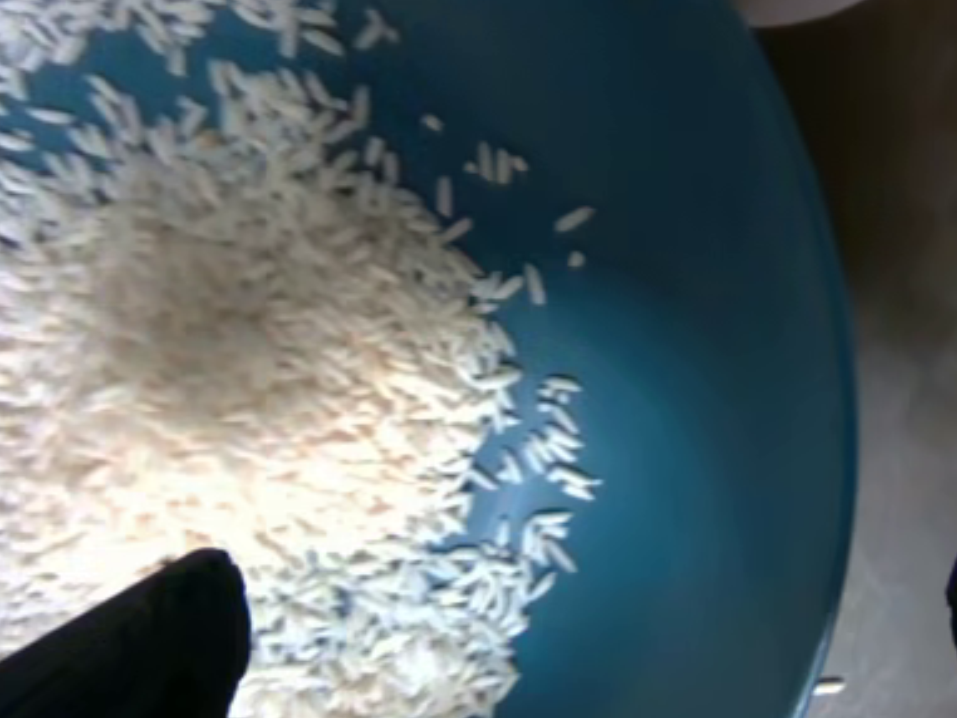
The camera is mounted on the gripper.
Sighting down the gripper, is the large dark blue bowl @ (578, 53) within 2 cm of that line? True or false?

false

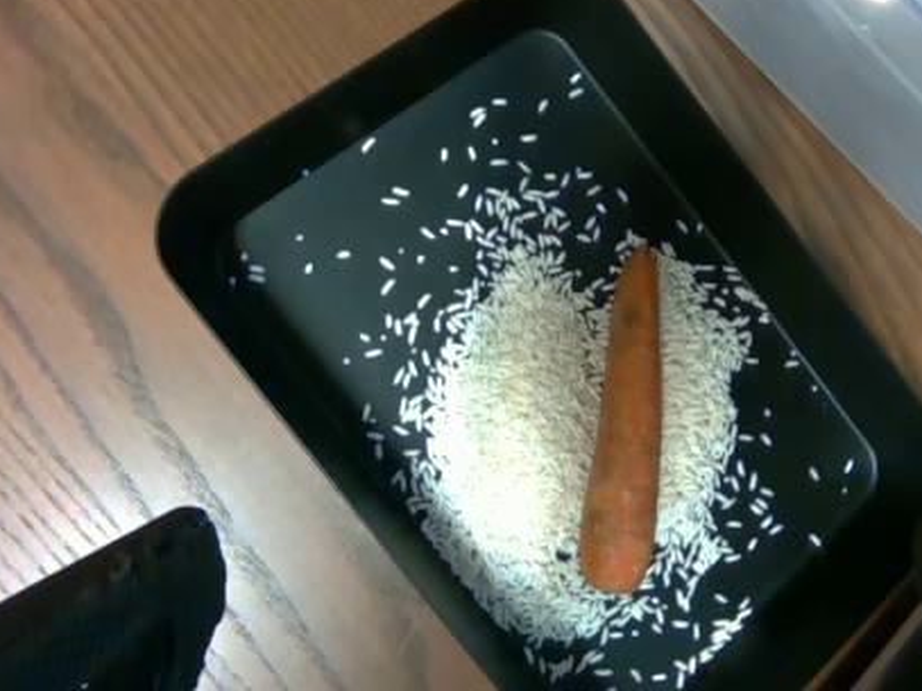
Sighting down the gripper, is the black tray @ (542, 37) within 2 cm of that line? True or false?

false

